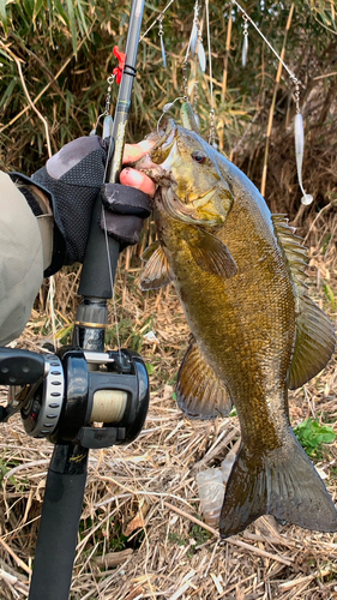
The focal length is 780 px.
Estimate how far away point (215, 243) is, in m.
0.68
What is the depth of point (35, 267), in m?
0.67
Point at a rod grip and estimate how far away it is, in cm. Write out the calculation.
Location: (98, 259)
Endpoints: (96, 297), (98, 195)
Apparent span = √((98 − 96)² + (297 − 195)²) = 102 px
Actual span ≈ 8.6 cm
Depth = focal length × actual span ÷ apparent span = 780 × 8.6 ÷ 102 = 65.8 cm
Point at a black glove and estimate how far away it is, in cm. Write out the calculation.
Location: (80, 196)
Endpoints: (66, 144), (124, 246)
Apparent span = √((124 − 66)² + (246 − 144)²) = 117 px
Actual span ≈ 10.6 cm
Depth = focal length × actual span ÷ apparent span = 780 × 10.6 ÷ 117 = 70.7 cm
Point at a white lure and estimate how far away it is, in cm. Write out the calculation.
Location: (300, 155)
Endpoints: (298, 113), (306, 204)
Apparent span = √((306 − 298)² + (204 − 113)²) = 91 px
Actual span ≈ 8.8 cm
Depth = focal length × actual span ÷ apparent span = 780 × 8.8 ÷ 91 = 75.4 cm
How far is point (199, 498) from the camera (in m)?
0.92
